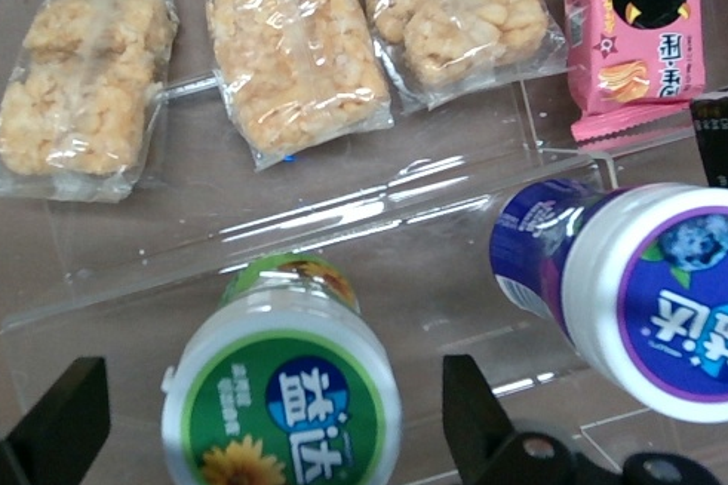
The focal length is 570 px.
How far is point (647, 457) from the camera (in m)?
0.092
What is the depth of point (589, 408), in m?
0.298
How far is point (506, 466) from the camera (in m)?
0.091
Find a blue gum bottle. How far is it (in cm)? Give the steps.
Position in the image: (664, 306)
Edge pixels: (634, 397), (640, 187)
Span in the image = √((640 - 634)² + (397 - 187)²) = 210 px
True span ≈ 5.0 cm
Depth = focal length · true span / span in the image = 570 · 5.0 / 210 = 13.6 cm
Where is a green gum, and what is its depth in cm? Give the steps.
Position in the image: (280, 417)
Edge pixels: (162, 388), (396, 388)
Span in the image = 396 - 162 = 234 px
True span ≈ 5.3 cm
Depth = focal length · true span / span in the image = 570 · 5.3 / 234 = 12.9 cm
